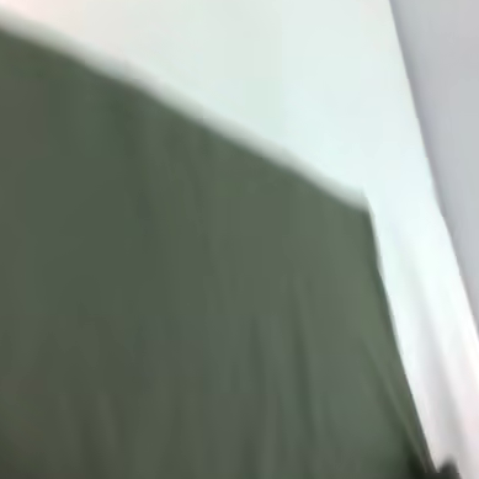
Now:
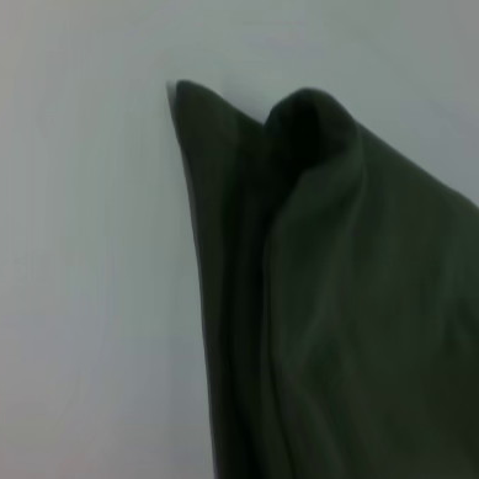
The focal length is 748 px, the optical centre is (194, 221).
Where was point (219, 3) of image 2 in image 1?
out of view
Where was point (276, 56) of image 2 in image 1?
out of view
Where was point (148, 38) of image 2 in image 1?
out of view
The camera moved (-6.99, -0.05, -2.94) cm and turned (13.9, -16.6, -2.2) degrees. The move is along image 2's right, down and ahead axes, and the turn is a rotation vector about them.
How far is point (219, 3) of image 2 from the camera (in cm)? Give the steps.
In image 1: out of view, so can't triangulate
Depth ≈ 34.0 cm
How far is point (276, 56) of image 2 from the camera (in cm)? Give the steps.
In image 1: out of view, so can't triangulate
Depth ≈ 35.5 cm
